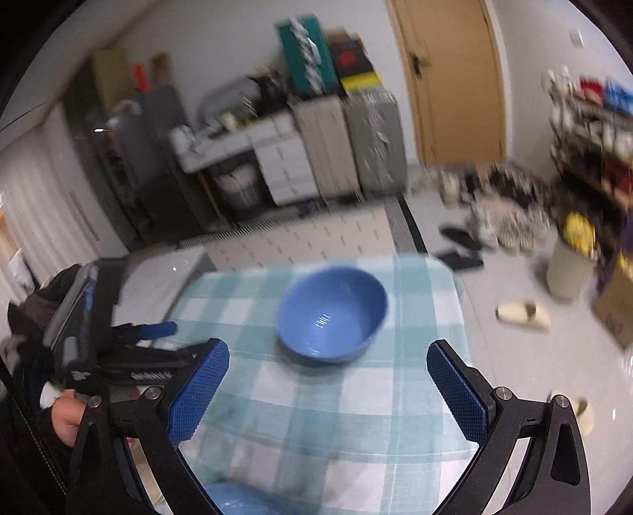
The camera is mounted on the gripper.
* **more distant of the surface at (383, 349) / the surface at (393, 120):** the surface at (393, 120)
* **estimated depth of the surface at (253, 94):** 1.4 m
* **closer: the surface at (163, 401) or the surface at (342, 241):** the surface at (163, 401)
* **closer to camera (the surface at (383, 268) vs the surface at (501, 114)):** the surface at (383, 268)
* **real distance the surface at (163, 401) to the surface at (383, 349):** 0.4 m
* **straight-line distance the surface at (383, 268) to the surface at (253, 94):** 1.7 m
